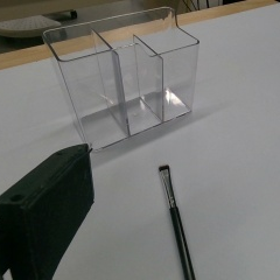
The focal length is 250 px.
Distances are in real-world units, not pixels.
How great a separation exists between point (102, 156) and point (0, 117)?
13.9cm

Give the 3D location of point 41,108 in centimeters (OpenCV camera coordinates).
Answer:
(-11.5, -3.8, 32.0)

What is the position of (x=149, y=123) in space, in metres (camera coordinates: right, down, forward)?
(0.011, -0.018, 0.272)

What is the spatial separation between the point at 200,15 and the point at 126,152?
43.5 centimetres

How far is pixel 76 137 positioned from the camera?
0.281 metres

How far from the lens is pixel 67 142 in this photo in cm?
27.6

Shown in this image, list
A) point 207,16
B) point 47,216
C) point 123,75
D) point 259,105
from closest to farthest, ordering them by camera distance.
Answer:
point 47,216
point 123,75
point 259,105
point 207,16

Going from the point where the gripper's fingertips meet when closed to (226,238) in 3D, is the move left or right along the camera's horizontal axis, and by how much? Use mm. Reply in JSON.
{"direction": "right", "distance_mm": 41}

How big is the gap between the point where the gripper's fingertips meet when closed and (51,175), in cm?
6.2

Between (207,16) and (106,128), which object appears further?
(207,16)

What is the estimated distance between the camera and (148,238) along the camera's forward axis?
0.196 meters

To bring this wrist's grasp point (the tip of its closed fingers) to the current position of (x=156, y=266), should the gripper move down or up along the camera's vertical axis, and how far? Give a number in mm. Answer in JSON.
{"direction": "down", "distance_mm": 83}

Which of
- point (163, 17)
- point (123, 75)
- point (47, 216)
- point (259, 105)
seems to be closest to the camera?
point (47, 216)

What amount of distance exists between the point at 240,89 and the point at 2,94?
1.000 ft

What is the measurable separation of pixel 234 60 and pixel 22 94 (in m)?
0.301

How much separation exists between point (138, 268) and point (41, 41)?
1898mm

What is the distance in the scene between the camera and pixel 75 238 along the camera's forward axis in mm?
202

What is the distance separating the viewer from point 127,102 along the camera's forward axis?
0.240 m

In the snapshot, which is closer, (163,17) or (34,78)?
(163,17)

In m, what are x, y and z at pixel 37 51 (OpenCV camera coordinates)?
(-0.171, -0.150, 0.459)

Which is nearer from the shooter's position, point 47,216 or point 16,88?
point 47,216

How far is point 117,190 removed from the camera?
0.752ft

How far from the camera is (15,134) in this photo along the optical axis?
0.952 ft

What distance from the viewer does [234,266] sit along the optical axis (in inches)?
6.88

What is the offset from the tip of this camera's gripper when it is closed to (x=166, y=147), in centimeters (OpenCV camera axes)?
(0.2, 0.0, 14.9)

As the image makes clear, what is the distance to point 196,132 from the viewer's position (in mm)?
272

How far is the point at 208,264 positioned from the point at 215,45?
1.136ft
